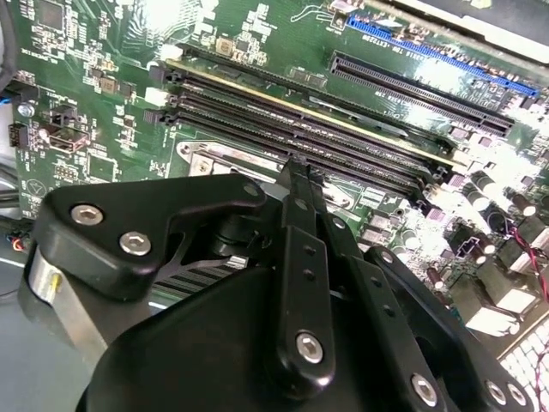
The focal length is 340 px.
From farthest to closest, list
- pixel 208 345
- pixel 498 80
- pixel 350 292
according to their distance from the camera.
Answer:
1. pixel 498 80
2. pixel 350 292
3. pixel 208 345

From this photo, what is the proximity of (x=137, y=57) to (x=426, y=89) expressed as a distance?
137 mm

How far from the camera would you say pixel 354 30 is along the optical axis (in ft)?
0.493

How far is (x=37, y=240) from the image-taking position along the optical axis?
71mm

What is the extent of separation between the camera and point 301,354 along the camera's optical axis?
0.060 meters

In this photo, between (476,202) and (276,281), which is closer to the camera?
(276,281)

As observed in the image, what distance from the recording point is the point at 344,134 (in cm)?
17.0

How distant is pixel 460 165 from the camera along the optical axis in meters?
0.145

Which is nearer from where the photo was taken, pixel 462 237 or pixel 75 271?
pixel 75 271

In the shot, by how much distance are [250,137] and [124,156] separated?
0.075 metres

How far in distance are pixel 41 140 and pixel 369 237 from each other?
195 mm

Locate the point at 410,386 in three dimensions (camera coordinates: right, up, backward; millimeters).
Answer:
(26, -34, -63)

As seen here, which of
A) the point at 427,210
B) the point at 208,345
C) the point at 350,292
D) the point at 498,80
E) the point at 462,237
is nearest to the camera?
the point at 208,345

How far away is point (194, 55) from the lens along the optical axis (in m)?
0.155

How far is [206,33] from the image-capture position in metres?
0.156

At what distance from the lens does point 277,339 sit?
0.203 ft

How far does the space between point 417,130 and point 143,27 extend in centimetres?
13.9

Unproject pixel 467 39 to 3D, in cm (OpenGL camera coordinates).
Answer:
(5.0, 4.3, -8.7)

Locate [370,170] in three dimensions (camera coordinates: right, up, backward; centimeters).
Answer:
(5.2, 1.8, -18.3)

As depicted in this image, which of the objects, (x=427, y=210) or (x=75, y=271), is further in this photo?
(x=427, y=210)

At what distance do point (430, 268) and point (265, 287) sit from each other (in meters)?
0.166

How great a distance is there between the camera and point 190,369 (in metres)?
0.057
